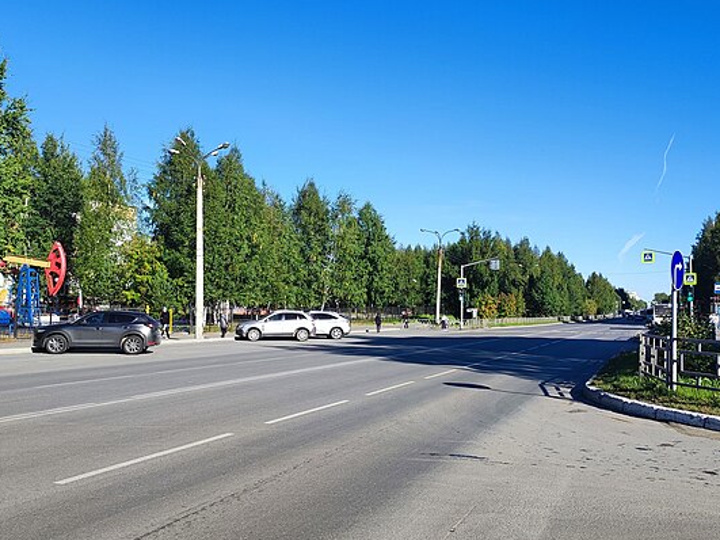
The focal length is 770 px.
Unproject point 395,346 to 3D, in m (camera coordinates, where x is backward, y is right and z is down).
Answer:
(-36.80, 1.71, 3.70)

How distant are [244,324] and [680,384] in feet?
110

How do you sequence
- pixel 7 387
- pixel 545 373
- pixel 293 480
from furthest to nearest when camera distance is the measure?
pixel 545 373 > pixel 7 387 > pixel 293 480

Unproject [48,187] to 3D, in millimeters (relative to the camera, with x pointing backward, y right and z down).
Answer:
(-62157, -24802, -6497)

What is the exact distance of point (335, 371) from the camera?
71.0ft

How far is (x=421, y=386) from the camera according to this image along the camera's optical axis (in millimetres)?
17453

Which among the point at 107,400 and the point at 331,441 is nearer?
the point at 331,441

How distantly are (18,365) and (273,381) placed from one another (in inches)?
410

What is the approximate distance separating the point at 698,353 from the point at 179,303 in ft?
147

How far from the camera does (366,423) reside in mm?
11446

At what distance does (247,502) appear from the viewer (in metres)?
6.64

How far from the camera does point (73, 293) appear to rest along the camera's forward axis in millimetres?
64492

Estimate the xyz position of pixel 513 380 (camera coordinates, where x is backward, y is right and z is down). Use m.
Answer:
(-19.26, 3.89, 2.81)

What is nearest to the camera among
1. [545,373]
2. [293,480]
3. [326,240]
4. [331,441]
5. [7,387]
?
[293,480]

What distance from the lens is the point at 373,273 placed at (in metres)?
76.5

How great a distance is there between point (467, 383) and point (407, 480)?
35.8ft

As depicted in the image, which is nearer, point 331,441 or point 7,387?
point 331,441

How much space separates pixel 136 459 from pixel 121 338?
79.4 ft

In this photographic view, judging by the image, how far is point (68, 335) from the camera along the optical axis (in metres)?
31.5

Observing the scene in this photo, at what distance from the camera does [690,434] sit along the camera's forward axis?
11005 mm

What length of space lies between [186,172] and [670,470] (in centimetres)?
5395

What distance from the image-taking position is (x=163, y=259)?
55.0 meters

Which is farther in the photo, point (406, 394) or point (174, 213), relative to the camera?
point (174, 213)
